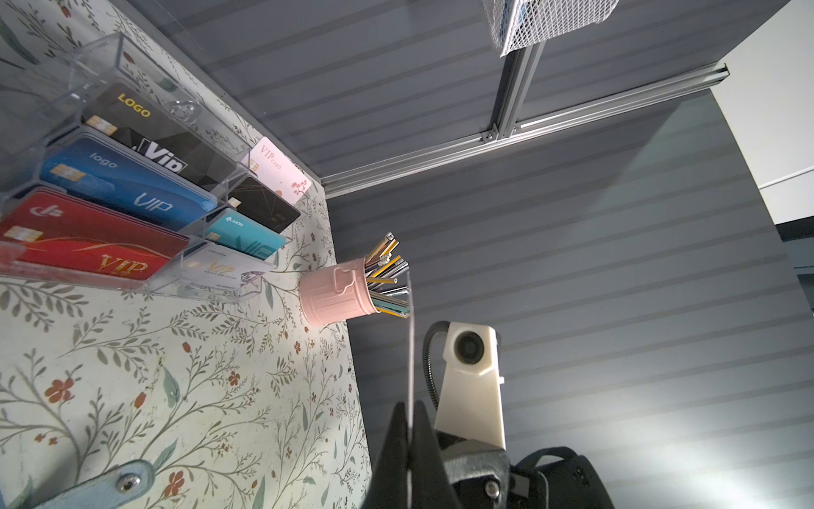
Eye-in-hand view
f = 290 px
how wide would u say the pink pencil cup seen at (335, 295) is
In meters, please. ~0.113 meters
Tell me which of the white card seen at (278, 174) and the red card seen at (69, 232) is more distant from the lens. the white card
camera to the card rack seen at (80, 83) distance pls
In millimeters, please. ~151 millimeters
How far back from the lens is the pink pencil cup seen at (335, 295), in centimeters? ~45.4 centimeters
